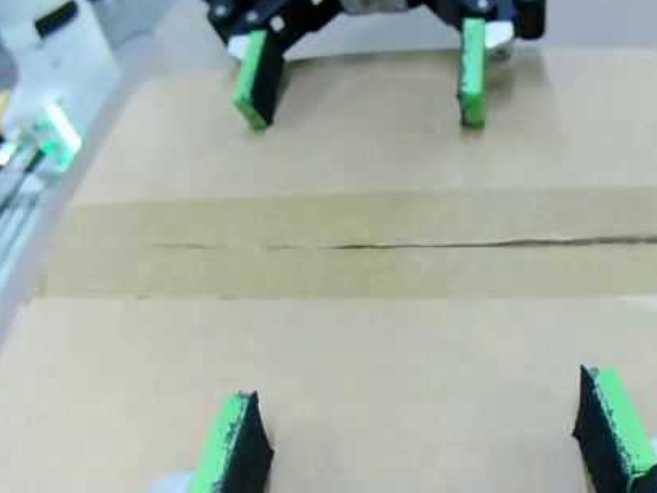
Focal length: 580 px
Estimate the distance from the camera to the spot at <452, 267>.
Looking through the camera, the spot at <452, 267> is about 7.2 inches away.
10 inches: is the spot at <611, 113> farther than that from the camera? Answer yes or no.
no
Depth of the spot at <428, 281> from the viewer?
The spot at <428, 281> has a depth from the camera of 7.1 inches.
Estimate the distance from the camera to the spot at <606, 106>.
The range from the camera to the spot at <606, 106> is 8.6 inches.
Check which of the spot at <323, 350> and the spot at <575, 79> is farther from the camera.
Of the spot at <323, 350> and the spot at <575, 79>, the more distant from the viewpoint is the spot at <575, 79>.
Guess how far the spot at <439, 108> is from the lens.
Relative to the camera, the spot at <439, 108> sits at a depth of 9.3 inches.
